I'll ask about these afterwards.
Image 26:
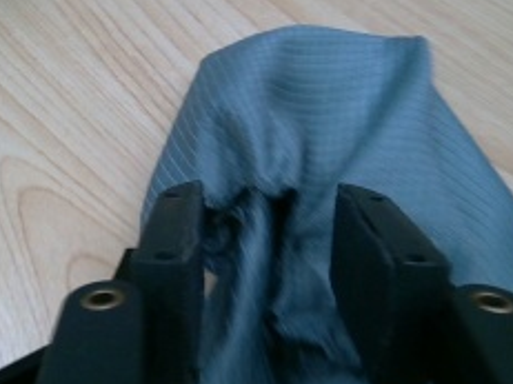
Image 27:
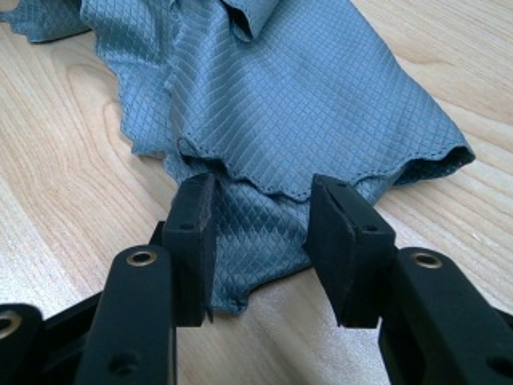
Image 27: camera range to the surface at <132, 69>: 131 millimeters
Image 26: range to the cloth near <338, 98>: 131 millimeters
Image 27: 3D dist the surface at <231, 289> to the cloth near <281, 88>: 77 millimeters
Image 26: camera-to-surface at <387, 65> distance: 141 millimeters
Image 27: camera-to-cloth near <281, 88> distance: 131 millimeters
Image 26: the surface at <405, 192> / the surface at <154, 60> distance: 102 millimeters
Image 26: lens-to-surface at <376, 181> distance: 119 millimeters
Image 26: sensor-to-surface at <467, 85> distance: 168 millimeters
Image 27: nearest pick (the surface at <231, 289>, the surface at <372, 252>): The surface at <372, 252>
